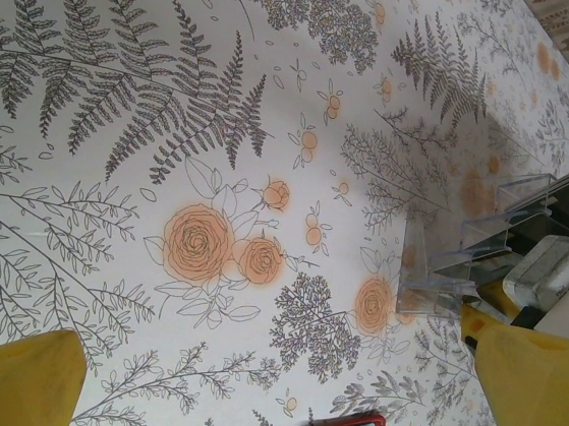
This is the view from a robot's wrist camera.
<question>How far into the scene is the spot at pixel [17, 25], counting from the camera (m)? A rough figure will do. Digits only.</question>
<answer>0.15</answer>
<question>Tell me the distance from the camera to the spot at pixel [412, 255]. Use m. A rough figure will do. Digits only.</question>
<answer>0.32</answer>
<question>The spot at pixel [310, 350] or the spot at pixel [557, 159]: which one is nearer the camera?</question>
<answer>spot at pixel [310, 350]</answer>
